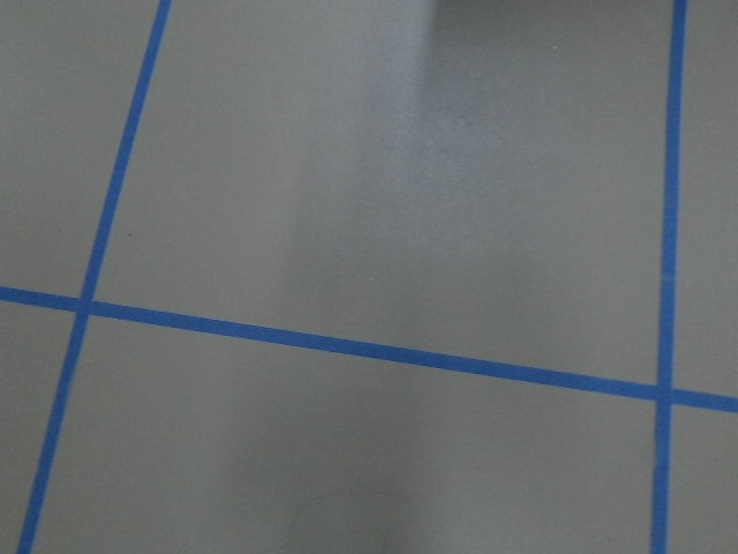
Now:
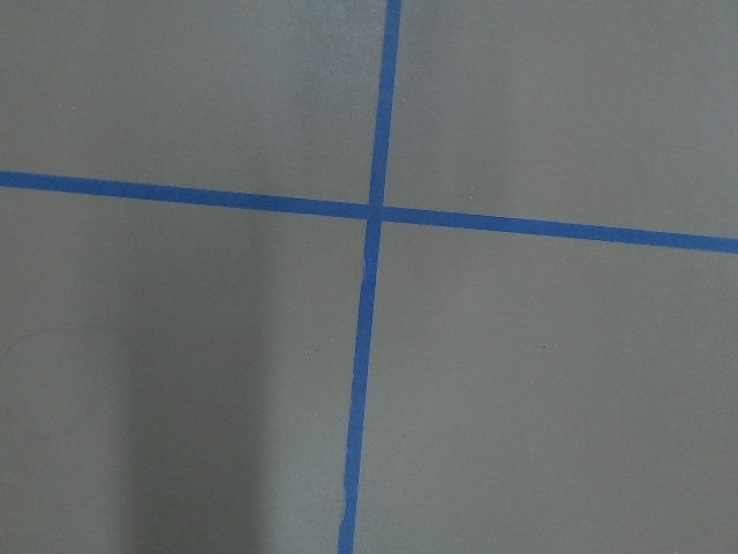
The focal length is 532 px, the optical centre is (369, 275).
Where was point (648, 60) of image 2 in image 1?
out of view
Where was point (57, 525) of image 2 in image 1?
out of view
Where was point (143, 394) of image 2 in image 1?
out of view
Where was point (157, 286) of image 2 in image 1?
[440, 456]
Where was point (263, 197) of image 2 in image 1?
[546, 372]
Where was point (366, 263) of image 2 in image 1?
[652, 447]
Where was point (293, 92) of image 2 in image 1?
[575, 271]
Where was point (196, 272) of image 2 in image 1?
[479, 444]
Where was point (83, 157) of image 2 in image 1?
[377, 324]
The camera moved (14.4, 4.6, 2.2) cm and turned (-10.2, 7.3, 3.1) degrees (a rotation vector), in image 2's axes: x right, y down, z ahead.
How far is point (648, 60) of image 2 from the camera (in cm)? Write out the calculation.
In image 1: out of view, so can't triangulate
Depth ~ 37.5 cm
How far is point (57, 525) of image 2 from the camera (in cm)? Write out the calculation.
In image 1: out of view, so can't triangulate
Depth ~ 34.0 cm
